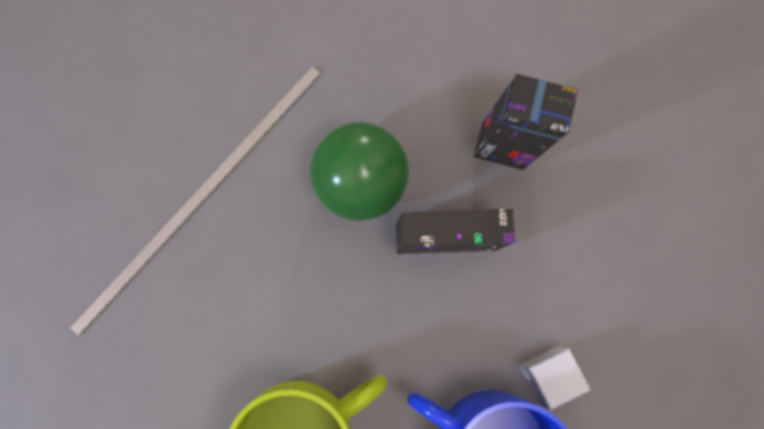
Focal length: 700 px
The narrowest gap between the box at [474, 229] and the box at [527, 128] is 4.5 cm.
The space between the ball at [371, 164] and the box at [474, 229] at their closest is 0.9 cm.
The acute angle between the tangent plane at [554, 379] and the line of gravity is 90 degrees.
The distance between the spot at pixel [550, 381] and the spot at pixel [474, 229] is 12.2 cm.
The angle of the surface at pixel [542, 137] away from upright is 0 degrees.
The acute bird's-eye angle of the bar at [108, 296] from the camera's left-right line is 49 degrees.
